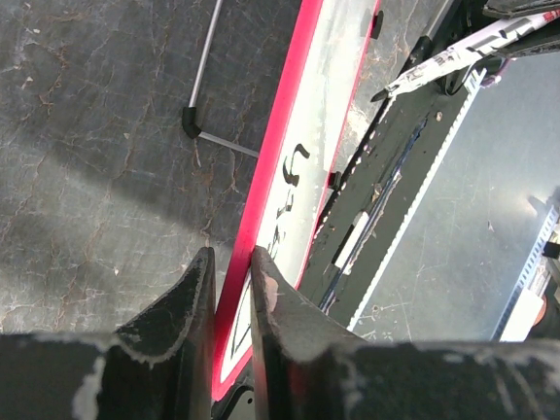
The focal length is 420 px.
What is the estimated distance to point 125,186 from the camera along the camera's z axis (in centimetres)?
31.3

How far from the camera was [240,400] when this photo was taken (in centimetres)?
41.5

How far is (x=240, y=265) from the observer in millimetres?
137

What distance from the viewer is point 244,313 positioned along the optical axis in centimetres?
15.7

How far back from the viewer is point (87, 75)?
0.281 meters

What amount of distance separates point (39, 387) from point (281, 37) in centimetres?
38.5

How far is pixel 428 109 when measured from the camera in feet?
1.712

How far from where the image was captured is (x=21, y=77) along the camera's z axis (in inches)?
10.09

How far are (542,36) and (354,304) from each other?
1.234 ft

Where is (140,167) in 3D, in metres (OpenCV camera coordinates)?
(-0.109, -0.033, 0.317)

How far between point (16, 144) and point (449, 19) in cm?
48.3

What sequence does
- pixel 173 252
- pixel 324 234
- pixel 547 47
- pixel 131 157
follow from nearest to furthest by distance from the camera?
pixel 547 47 → pixel 131 157 → pixel 173 252 → pixel 324 234

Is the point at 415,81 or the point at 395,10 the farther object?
the point at 395,10

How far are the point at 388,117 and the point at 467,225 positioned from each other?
0.777 ft

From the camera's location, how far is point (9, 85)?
25.3cm

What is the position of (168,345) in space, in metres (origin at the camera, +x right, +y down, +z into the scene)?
(-0.019, 0.023, 0.069)

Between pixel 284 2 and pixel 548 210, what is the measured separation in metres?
0.653

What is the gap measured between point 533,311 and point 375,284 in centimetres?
44.7

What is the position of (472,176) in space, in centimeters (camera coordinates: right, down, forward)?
(26.5, -4.7, 61.1)

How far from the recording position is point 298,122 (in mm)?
158

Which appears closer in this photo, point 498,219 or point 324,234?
point 324,234

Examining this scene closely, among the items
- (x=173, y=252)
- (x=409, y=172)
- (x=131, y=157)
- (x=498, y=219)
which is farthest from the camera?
(x=498, y=219)

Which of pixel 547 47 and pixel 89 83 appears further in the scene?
pixel 89 83
